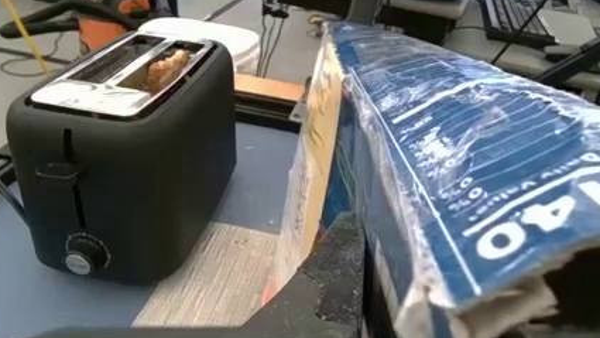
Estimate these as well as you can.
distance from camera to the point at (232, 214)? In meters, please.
0.543 meters.
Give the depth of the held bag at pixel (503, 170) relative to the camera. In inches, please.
3.0 inches.
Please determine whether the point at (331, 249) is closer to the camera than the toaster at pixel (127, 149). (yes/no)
Yes.
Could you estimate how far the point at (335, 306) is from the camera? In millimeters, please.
64 millimeters.
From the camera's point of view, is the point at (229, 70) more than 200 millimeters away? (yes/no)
Yes.
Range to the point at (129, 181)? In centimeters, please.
36.5 centimeters.
